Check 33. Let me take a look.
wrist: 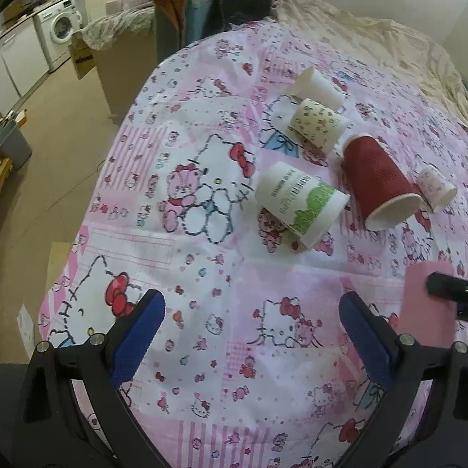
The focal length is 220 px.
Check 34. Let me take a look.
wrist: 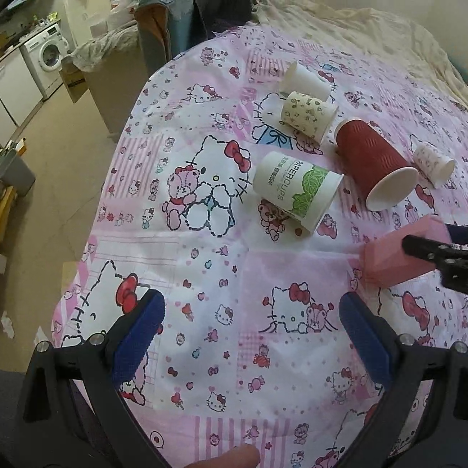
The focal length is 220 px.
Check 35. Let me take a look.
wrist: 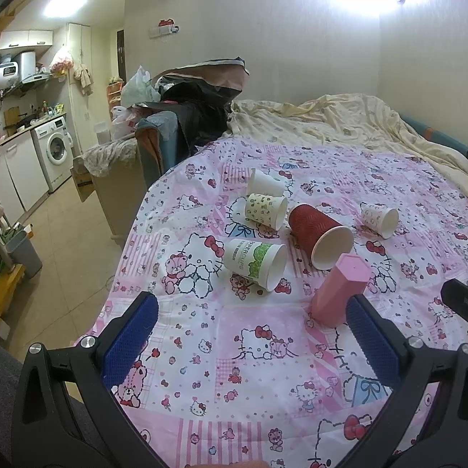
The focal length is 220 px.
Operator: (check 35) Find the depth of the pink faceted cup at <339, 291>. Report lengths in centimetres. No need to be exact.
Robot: 25 centimetres
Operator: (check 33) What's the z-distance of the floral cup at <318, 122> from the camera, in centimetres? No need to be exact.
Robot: 26 centimetres
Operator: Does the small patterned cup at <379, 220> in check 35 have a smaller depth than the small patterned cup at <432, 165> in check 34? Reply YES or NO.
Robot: NO
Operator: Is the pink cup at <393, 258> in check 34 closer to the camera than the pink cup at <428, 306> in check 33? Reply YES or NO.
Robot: NO
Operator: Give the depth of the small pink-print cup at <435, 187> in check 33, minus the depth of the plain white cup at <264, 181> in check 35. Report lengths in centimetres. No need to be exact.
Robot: -22 centimetres
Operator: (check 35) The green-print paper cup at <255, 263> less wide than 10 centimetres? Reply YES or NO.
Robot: YES
